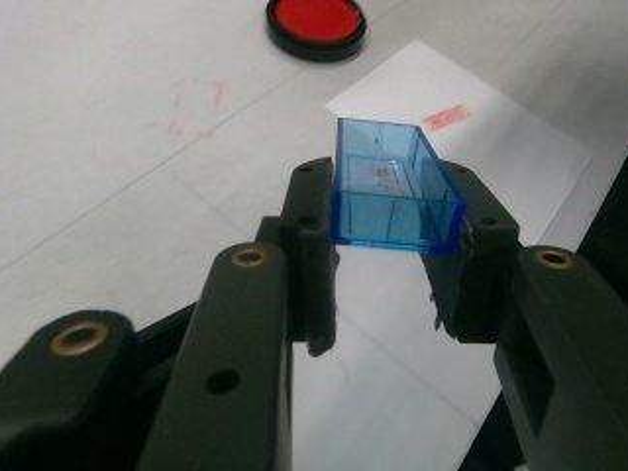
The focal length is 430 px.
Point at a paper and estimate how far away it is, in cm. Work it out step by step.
Position in the image: (526, 159)
Endpoints: (373, 70), (563, 200)
Span in the image = √((563 − 373)² + (200 − 70)²) = 230 px
Actual span ≈ 14.7 cm
Distance = focal length × actual span ÷ span in the image = 430 × 14.7 ÷ 230 = 27.5 cm
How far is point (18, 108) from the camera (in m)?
0.225
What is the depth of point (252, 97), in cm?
25.7
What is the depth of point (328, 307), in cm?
8.6
